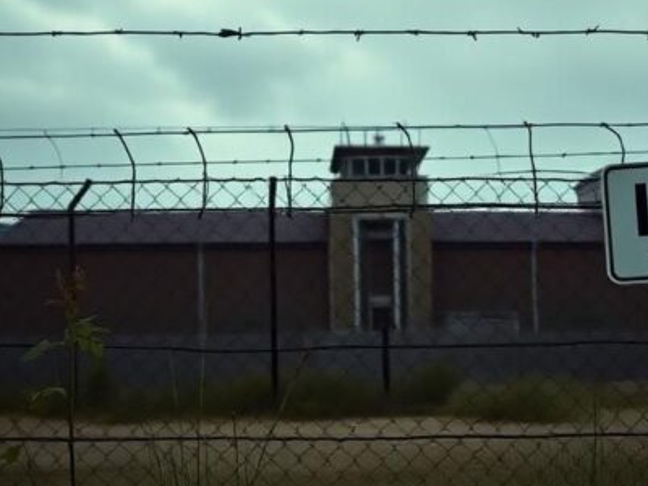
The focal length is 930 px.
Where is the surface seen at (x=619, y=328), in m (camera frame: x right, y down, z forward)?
(8.07, 2.32, 24.76)

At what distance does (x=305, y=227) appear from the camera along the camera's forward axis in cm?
2945

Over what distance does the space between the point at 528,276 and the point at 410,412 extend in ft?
64.9

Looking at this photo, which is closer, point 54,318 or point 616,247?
point 616,247

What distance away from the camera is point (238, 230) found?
26085 millimetres

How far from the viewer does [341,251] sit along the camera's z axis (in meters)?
28.1

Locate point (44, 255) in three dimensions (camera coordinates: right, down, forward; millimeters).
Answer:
(-8398, 392, 28627)

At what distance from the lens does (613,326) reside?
968 inches

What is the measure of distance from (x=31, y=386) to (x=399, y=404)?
12.1 feet

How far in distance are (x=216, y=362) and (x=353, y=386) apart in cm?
730

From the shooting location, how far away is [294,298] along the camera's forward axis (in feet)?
94.9

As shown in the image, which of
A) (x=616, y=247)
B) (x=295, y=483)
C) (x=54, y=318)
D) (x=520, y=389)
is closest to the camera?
(x=616, y=247)

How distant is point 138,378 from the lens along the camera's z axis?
56.0ft

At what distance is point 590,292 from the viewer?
27.5 m

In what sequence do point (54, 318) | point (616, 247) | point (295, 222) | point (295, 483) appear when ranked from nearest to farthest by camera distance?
1. point (616, 247)
2. point (295, 483)
3. point (54, 318)
4. point (295, 222)

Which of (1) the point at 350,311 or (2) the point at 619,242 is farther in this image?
(1) the point at 350,311

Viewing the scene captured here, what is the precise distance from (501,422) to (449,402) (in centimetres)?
126

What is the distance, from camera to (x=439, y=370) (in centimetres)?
1136

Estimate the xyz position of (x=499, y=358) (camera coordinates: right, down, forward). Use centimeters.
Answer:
(316, 208, 1643)

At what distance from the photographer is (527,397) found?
30.6ft

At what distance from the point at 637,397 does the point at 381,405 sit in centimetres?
306

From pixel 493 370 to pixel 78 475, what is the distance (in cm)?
1066
